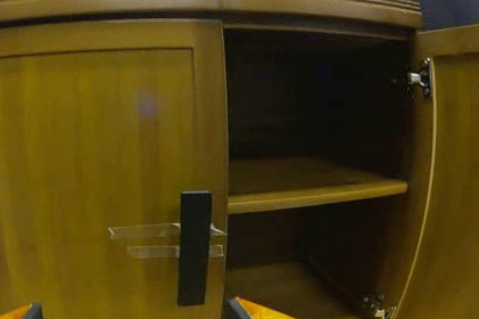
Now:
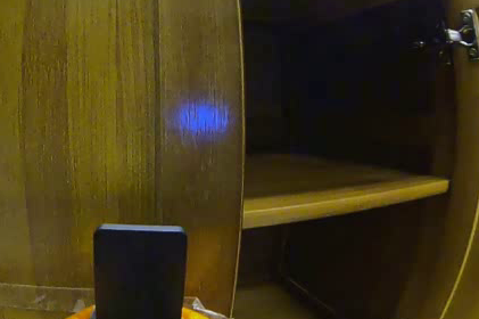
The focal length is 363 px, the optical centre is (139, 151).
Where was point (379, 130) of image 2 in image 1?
[366, 143]
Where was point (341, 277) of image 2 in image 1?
[342, 254]
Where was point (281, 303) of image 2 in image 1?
[299, 275]
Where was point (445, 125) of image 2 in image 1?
[406, 144]
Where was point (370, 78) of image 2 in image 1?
[361, 102]
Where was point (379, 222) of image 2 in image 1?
[365, 212]
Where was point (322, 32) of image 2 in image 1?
[331, 61]
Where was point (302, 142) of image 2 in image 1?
[316, 147]
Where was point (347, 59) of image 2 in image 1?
[347, 86]
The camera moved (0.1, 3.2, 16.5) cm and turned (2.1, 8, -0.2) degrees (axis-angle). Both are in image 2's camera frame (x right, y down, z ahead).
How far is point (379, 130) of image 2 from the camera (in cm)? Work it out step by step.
In image 1: (366, 143)
Lens distortion: too large to triangulate
Depth by eye ≈ 34.3 cm
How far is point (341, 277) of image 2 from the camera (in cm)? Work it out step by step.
In image 1: (342, 254)
Lens distortion: too large to triangulate
Depth by eye ≈ 40.9 cm
